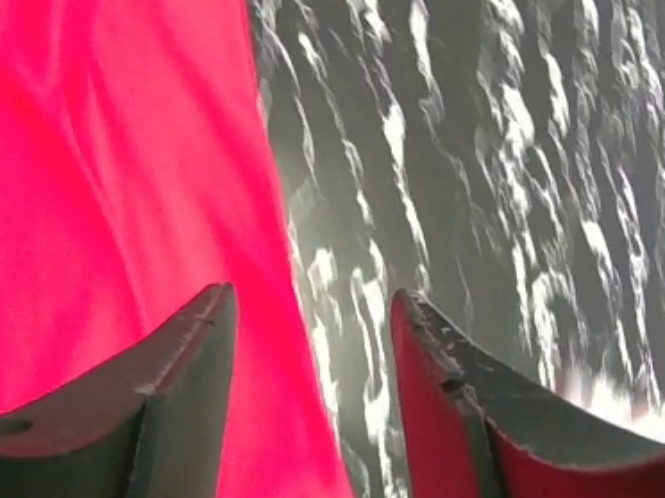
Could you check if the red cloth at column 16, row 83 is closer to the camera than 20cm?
No.
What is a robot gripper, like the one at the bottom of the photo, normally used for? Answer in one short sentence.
It is used for grasping and holding objects.
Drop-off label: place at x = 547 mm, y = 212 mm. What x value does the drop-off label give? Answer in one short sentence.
The label gives an x value of 547 mm.
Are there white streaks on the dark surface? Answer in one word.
Yes
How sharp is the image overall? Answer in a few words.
Rather soft and blurry.
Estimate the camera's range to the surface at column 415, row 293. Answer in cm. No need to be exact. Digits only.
47
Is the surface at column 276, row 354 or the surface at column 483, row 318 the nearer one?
surface at column 276, row 354
